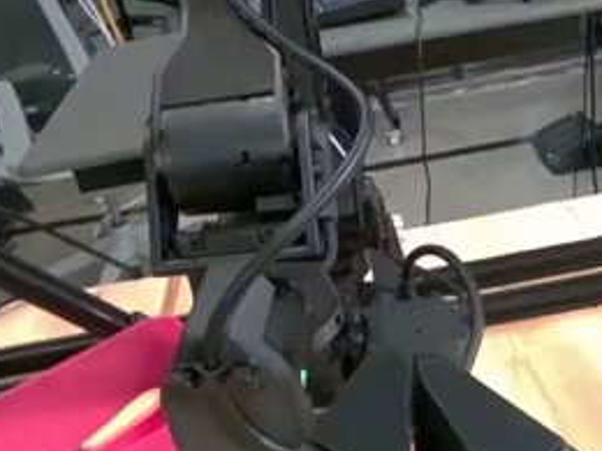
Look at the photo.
What's the camera-distance offset of point x=98, y=211 beyond point x=512, y=424? Round it.
Something like 287 cm.
Tell me the depth offset from point x=591, y=329 to point x=28, y=202. Round it.
About 244 cm further away.
Tell me the distance from the camera to point x=251, y=58. Round it.
Around 34 cm.
Estimate the distance from the camera to point x=235, y=394. Round it.
It's about 29 cm away.
How far does the camera sit from point x=170, y=151? Round it.
Somewhere near 33 cm.
What's the as-the-crow-flies distance from point x=235, y=394 to point x=591, y=329? Round it.
Around 39 cm.
Estimate how far point x=28, y=202 lies from point x=512, y=424 in the physical scene. Round it.
My estimate is 314 cm.
Taking depth into account, what's the distance between point x=170, y=151 and point x=98, y=211? Round it.
roughly 271 cm
